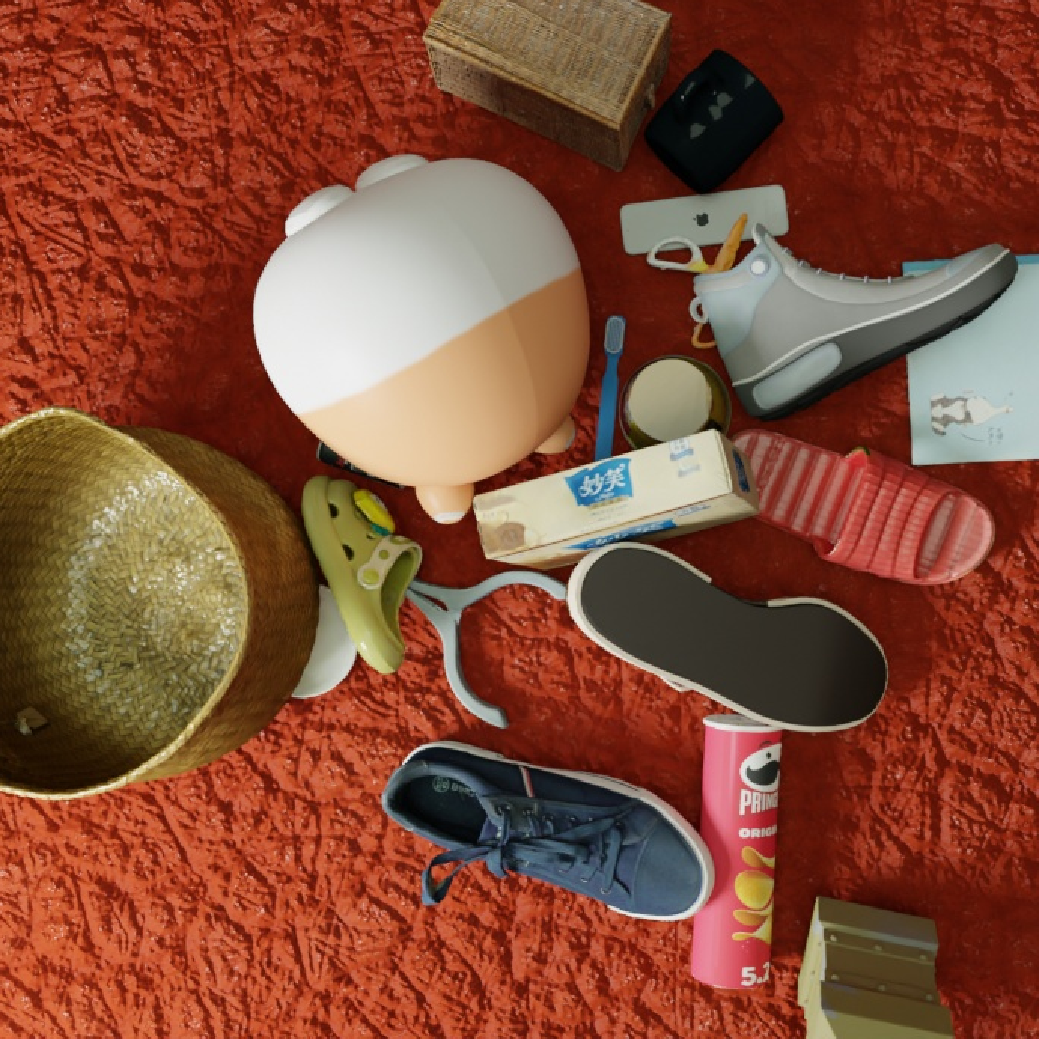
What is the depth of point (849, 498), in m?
1.16
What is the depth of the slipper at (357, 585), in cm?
118.3
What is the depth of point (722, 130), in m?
1.13
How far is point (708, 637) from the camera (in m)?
1.13
